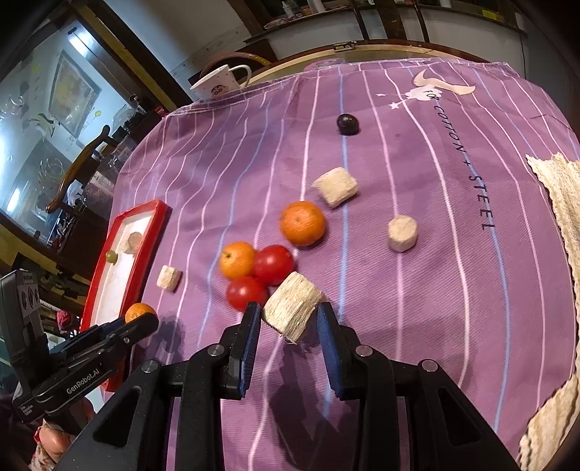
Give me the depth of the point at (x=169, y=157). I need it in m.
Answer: 0.384
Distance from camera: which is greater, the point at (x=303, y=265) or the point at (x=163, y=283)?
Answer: point at (x=163, y=283)
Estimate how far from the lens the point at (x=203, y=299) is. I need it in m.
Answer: 0.205
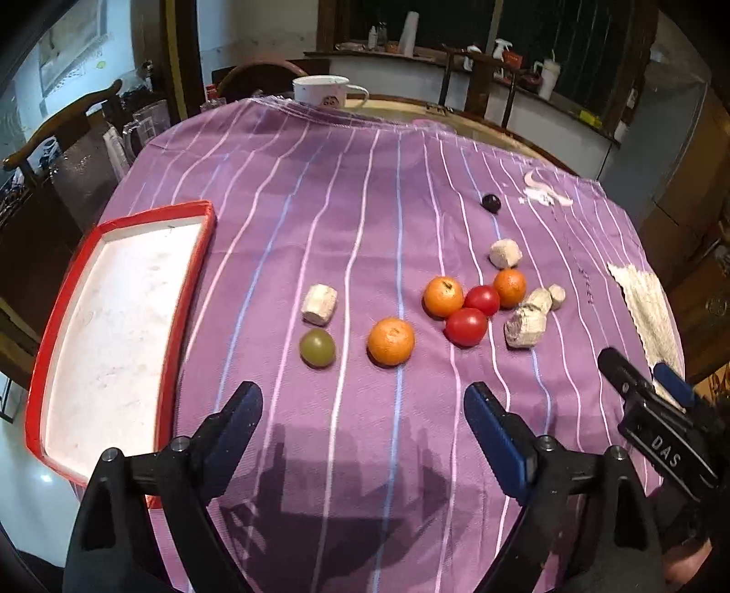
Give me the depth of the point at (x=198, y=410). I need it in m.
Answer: 0.171
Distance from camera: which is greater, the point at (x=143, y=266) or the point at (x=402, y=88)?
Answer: point at (x=402, y=88)
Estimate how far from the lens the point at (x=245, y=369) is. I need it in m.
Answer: 0.193
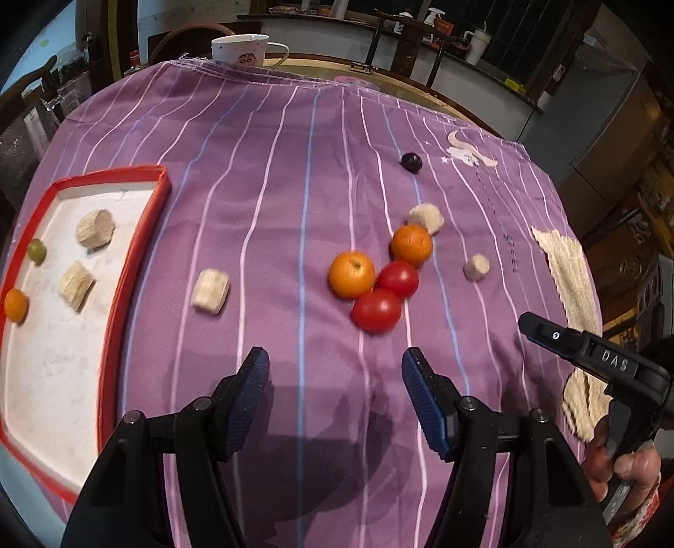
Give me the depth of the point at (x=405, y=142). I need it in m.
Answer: 0.333
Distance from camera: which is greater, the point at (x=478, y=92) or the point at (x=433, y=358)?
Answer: point at (x=478, y=92)
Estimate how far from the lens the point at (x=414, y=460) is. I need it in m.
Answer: 0.144
